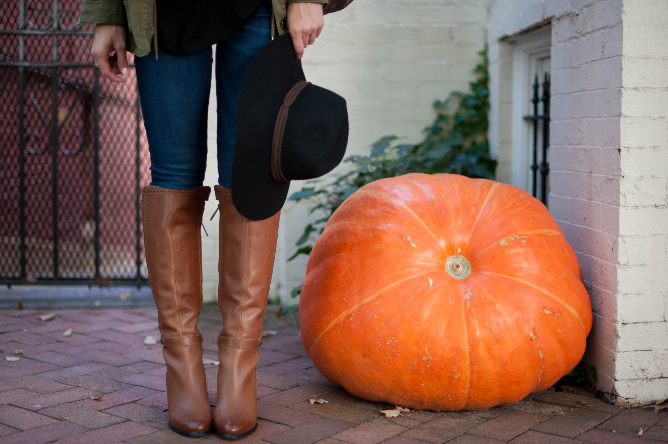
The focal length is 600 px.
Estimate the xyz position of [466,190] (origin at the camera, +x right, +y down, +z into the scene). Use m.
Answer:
(0.41, -0.10, 1.87)

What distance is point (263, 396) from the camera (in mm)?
1839

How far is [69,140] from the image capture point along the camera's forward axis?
11.9 ft

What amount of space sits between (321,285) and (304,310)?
0.12m

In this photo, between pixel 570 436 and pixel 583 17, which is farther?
pixel 583 17

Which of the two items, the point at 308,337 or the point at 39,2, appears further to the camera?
the point at 39,2

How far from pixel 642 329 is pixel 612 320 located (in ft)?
0.29

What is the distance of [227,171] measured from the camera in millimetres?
1559

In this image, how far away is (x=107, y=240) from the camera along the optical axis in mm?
3586

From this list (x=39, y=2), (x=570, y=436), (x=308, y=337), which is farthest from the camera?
(x=39, y=2)

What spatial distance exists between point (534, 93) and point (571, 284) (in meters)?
1.42

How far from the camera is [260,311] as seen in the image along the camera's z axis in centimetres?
156

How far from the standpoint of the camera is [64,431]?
5.00 ft

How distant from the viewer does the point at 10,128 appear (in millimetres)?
3453

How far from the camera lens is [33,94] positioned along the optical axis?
3480 millimetres

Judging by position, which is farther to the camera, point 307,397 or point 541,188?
point 541,188

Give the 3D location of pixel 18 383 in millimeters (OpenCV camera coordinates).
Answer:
(-979, 503, 1876)

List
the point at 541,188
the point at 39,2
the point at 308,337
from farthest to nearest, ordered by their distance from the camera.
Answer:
the point at 39,2
the point at 541,188
the point at 308,337

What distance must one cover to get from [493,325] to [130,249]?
2615mm

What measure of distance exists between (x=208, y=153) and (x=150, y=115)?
1.52m

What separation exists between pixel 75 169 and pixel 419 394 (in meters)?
2.95

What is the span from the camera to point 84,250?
363 cm

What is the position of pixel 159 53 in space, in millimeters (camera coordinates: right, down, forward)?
(-438, -423, 1514)
